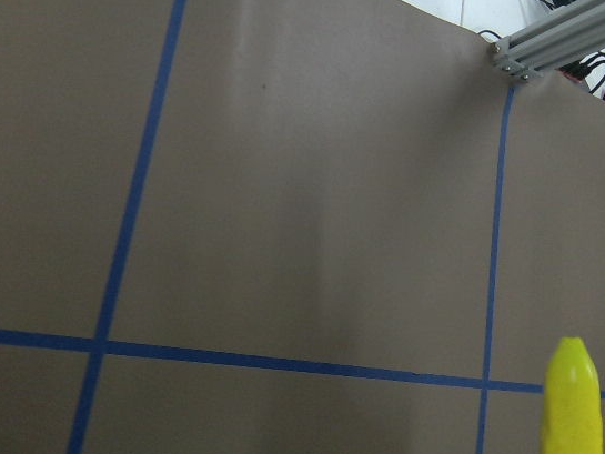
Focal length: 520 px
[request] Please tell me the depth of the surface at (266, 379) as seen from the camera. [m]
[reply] Somewhere near 0.45 metres.
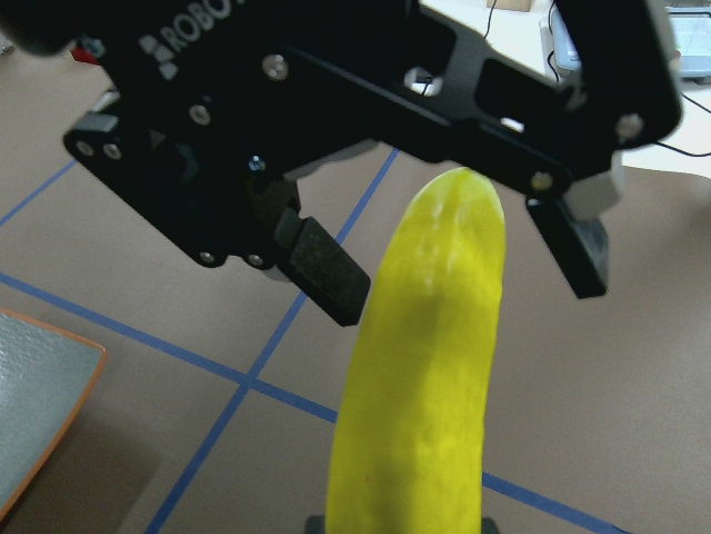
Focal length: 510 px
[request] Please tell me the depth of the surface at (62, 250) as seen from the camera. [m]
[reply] Somewhere near 0.58 metres.
